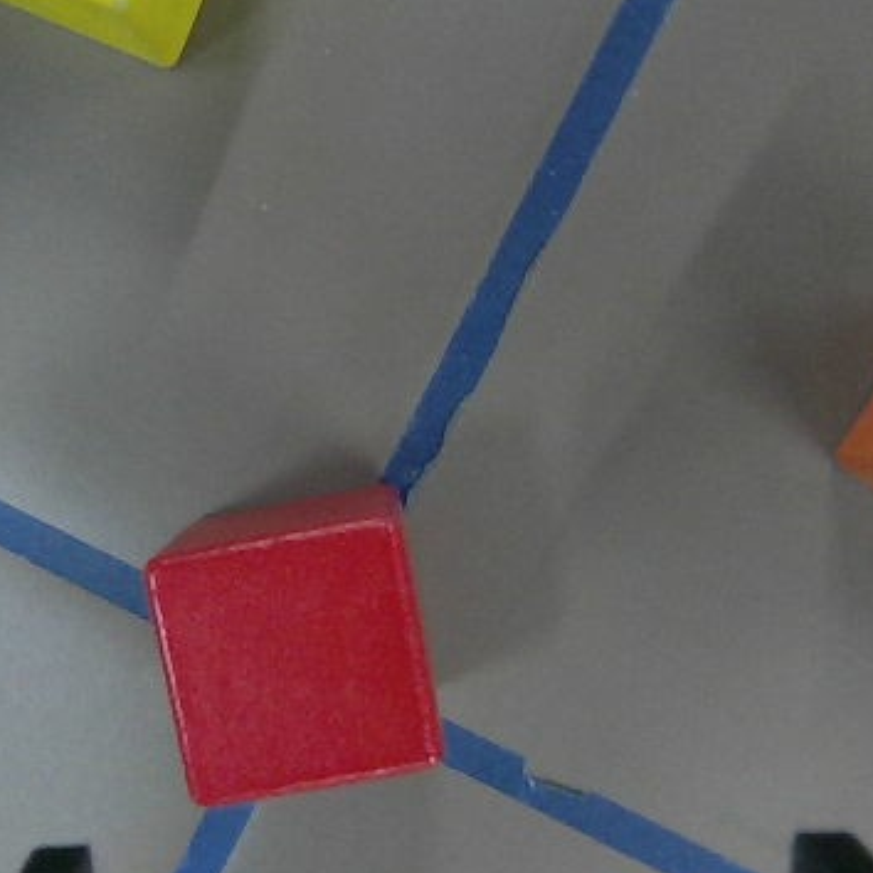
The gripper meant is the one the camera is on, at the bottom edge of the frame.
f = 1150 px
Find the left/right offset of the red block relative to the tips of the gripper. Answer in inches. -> left by 0.9
